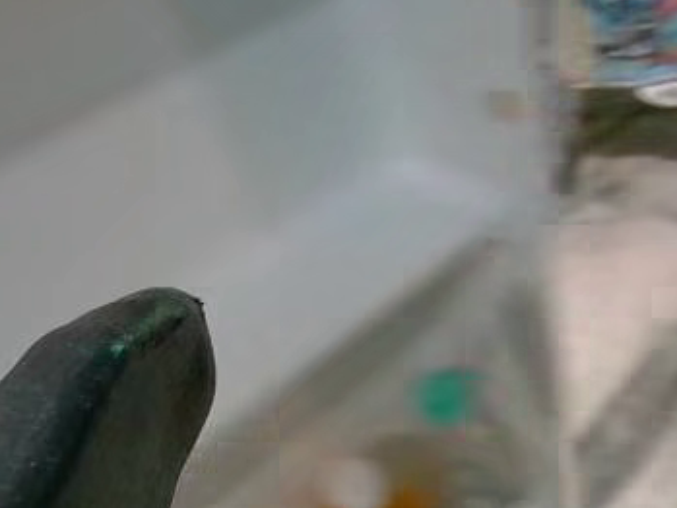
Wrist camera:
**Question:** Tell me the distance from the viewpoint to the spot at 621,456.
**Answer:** 36.4in

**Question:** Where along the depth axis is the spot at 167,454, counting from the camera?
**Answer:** 3.6in

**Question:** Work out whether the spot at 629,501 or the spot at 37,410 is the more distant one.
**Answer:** The spot at 629,501

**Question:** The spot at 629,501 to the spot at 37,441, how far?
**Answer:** 36.8in

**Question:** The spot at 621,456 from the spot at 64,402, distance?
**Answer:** 37.8in

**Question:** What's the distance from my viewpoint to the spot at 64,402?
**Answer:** 2.7in

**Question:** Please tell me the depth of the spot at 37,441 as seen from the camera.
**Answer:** 2.6in

